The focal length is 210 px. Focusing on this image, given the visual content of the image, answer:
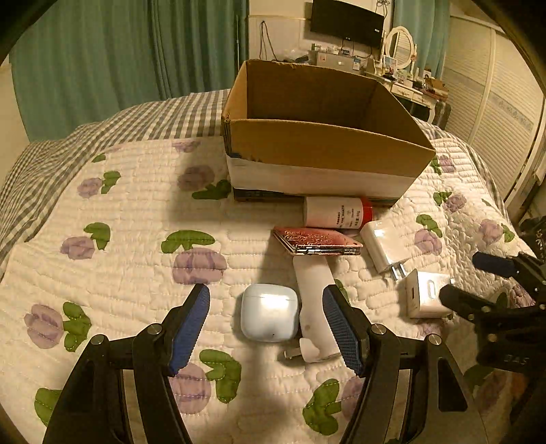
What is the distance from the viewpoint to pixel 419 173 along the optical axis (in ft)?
0.605

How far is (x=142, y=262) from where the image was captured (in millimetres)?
182

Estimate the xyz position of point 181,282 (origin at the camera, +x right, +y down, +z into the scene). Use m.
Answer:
(-0.076, 0.044, 0.179)

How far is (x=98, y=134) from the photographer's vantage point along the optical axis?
28.2 centimetres

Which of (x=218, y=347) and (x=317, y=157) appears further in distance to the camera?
(x=317, y=157)

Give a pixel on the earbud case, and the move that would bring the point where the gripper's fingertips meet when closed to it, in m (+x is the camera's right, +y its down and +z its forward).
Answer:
[268, 316], offset (0.004, 0.031, 0.028)

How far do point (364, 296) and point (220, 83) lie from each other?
224.7 cm

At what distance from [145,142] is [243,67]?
191 millimetres

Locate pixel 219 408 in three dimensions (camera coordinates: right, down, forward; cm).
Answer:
(-3.3, 13.1, 11.5)

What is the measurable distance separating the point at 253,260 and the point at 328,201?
0.327 feet

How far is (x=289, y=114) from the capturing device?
1.035ft

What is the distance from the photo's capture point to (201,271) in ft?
0.613

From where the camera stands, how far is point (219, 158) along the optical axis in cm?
26.9

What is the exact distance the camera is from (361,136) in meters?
0.151

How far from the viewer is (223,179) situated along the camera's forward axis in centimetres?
25.2

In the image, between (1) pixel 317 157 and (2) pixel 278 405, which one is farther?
(1) pixel 317 157

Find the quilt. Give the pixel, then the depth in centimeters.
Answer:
(136, 246), 19.1 centimeters

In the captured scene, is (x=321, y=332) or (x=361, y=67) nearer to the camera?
(x=321, y=332)

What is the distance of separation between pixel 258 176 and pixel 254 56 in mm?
2052
